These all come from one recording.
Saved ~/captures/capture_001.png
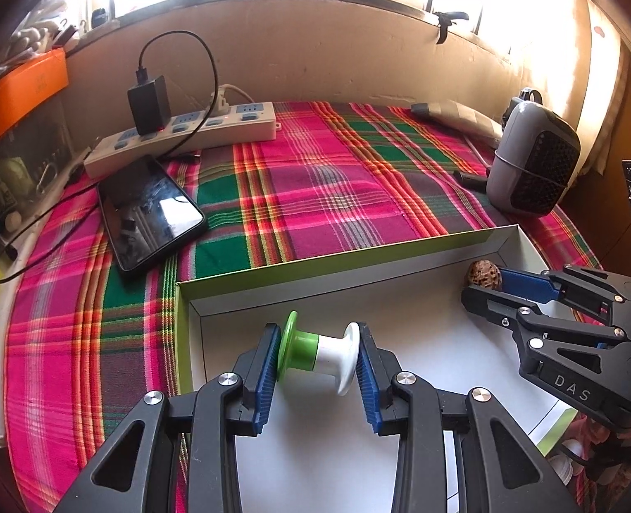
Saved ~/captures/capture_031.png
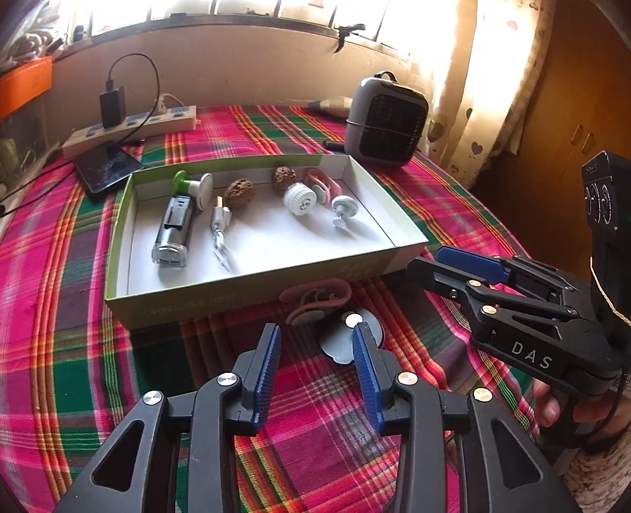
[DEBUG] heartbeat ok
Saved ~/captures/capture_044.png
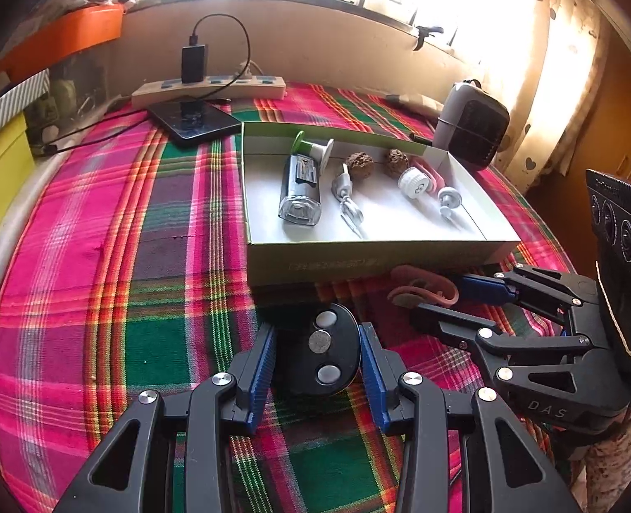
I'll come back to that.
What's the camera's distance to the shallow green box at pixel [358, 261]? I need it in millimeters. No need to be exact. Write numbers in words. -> one hundred forty-four millimetres
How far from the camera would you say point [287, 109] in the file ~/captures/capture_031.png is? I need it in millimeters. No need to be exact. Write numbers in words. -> five hundred millimetres
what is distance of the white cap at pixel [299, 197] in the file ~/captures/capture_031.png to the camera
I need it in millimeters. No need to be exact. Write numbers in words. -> two hundred twenty-two millimetres
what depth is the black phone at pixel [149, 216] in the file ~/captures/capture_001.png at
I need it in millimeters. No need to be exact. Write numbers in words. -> one hundred sixty-nine millimetres
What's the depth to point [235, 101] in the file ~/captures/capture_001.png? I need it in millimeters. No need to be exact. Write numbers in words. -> three hundred twenty-eight millimetres
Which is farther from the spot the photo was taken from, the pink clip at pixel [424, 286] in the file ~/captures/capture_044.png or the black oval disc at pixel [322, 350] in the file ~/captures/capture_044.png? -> the pink clip
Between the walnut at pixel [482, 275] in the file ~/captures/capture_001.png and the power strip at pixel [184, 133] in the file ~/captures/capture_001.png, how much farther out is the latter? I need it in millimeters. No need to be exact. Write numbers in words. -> ninety-three millimetres
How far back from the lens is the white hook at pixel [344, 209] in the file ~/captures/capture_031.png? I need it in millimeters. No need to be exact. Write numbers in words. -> two hundred thirty-nine millimetres
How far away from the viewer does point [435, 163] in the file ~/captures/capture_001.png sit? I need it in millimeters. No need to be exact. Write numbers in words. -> two hundred seventy-five millimetres
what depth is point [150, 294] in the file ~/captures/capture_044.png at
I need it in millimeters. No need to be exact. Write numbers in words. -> one hundred twenty-three millimetres
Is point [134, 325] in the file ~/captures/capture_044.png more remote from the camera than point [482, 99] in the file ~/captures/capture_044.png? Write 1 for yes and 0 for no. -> 0
